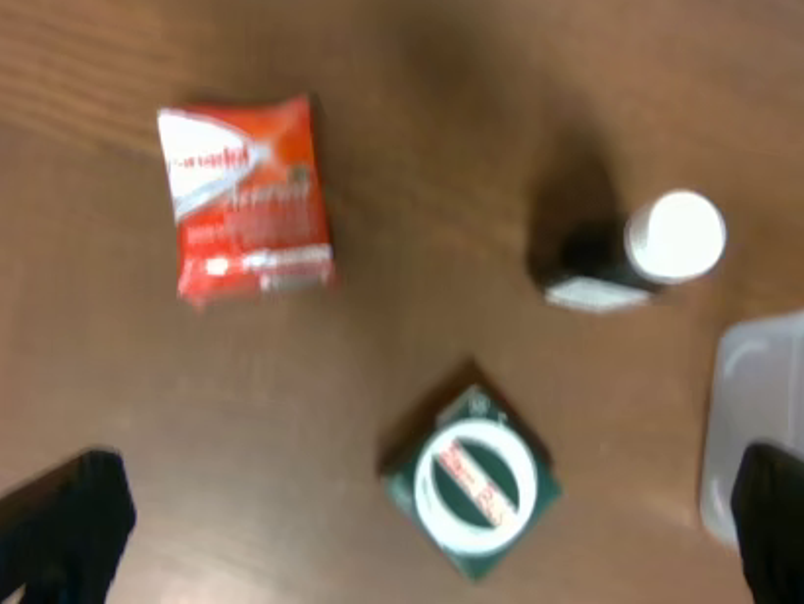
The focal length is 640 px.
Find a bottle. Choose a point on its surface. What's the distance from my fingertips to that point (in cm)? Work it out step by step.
Where the fingertips would meet: at (410, 477), depth ≈ 9.5 cm
Bottle: at (632, 257), depth ≈ 25.2 cm
Ahead = object depth − fingertip depth = 25.2 − 9.5 = 15.7 cm
Right of the fingertips ≈ 8.6 cm
Down from the fingertips ≈ -3.1 cm
Total distance = √(ahead² + right² + down²) = √(15.7² + 8.6² + (-3.1)²) = 18.2 cm
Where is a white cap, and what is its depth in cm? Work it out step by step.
Pixel: (675, 230)
Edge pixels: (634, 264), (718, 213)
Size in the image = √((718 − 634)² + (264 − 213)²) = 98 px
Actual size ≈ 3.6 cm
Distance from the camera = focal length × actual size ÷ size in the image = 640 × 3.6 ÷ 98 = 23.5 cm
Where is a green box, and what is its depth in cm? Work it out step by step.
Pixel: (475, 487)
Edge pixels: (430, 436), (525, 534)
Size in the image = √((525 − 430)² + (534 − 436)²) = 136 px
Actual size ≈ 6.2 cm
Distance from the camera = focal length × actual size ÷ size in the image = 640 × 6.2 ÷ 136 = 29.2 cm
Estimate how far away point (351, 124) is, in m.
0.34
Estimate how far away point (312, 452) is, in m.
0.31
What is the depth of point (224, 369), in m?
0.31
